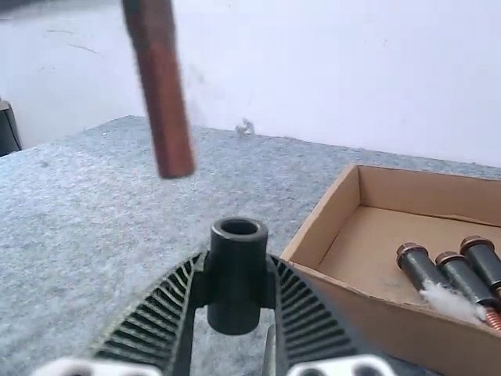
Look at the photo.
The black sleeve seen at x=236, y=267 is how far from the camera (inches)?
Answer: 4.4
The box seen at x=337, y=212 is how far from the camera (inches)?
Answer: 10.8
Let's figure out how wide the black sleeve seen at x=236, y=267 is. I need it in inches.
Answer: 0.8
Before I go further, how long is the black sleeve seen at x=236, y=267 (inches)?
Answer: 1.6
